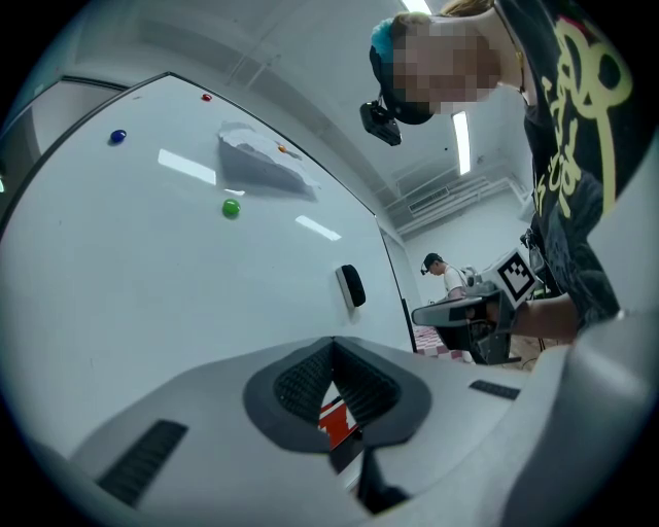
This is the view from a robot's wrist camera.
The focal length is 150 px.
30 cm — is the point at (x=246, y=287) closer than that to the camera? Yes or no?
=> yes
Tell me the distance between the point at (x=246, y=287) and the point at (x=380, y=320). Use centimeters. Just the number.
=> 45.4
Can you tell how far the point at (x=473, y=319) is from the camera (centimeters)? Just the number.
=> 17.4
